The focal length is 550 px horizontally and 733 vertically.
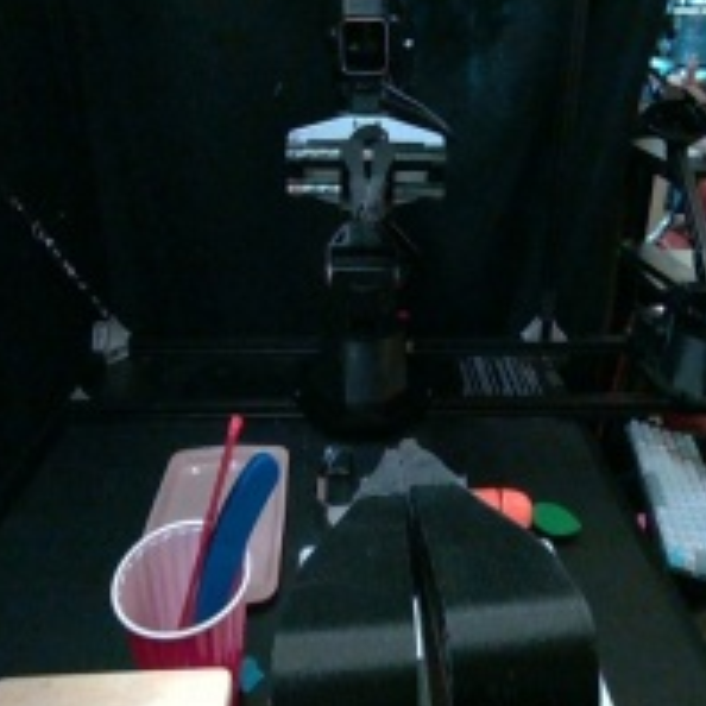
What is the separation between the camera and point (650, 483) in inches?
26.77

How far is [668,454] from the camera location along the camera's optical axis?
0.720 meters

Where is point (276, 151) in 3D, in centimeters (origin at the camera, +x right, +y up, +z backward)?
(-12.9, 25.7, -96.7)

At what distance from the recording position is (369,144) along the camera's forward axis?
0.549 meters

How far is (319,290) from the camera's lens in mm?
1030

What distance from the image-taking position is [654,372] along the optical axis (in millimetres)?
771

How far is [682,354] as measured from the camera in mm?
735

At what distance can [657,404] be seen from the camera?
2.458 feet

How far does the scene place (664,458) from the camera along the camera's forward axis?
713 millimetres

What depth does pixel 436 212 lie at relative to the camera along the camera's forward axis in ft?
3.209

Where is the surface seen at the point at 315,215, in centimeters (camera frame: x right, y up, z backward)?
(-6.5, 18.1, -99.4)
